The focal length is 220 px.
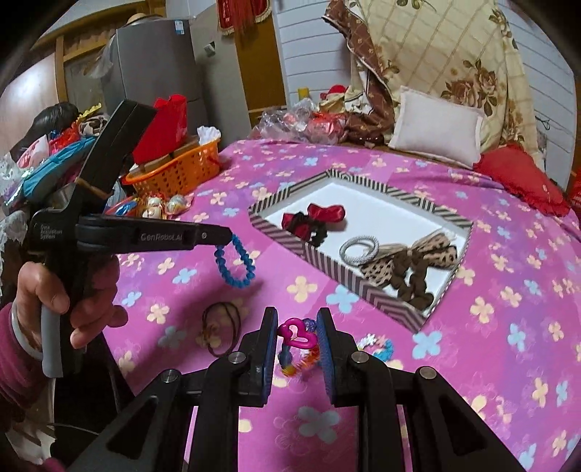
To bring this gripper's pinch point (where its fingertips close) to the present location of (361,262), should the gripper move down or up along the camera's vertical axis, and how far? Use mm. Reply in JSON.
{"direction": "up", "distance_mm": 31}

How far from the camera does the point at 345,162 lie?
1.968ft

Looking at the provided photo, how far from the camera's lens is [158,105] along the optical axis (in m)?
0.409

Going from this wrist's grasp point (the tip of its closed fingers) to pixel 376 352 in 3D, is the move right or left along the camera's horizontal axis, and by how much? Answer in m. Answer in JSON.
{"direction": "right", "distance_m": 0.082}

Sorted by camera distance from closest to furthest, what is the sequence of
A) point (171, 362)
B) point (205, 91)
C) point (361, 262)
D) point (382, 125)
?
point (171, 362) → point (361, 262) → point (382, 125) → point (205, 91)

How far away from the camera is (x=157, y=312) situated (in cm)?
27.7

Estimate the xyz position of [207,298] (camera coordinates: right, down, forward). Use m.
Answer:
(-0.116, 0.056, 0.288)

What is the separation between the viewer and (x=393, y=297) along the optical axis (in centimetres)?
20.7

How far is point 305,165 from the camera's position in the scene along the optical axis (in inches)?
24.04

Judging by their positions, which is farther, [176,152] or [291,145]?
[291,145]

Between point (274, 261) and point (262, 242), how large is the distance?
5.3cm

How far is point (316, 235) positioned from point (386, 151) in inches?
27.61

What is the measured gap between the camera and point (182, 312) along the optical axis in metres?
0.274

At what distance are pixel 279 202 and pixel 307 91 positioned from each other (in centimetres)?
104.0

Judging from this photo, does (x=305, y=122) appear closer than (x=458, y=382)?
No

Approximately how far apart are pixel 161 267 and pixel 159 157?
1.193 feet

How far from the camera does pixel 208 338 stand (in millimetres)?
236

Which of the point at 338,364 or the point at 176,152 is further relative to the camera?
the point at 176,152

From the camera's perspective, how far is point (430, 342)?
0.644 feet

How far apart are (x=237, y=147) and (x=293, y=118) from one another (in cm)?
35.4

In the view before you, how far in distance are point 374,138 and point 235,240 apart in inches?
34.24

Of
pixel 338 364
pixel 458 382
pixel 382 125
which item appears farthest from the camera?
pixel 382 125

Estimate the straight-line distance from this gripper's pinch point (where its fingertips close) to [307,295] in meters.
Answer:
0.145

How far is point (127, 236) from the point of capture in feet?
0.326

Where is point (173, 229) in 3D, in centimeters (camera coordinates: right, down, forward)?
(-7.7, -1.9, 13.0)

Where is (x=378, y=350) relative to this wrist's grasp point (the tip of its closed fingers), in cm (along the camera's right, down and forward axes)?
(8.7, 5.8, 7.3)

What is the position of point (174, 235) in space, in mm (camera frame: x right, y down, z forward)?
(-77, -15, 132)
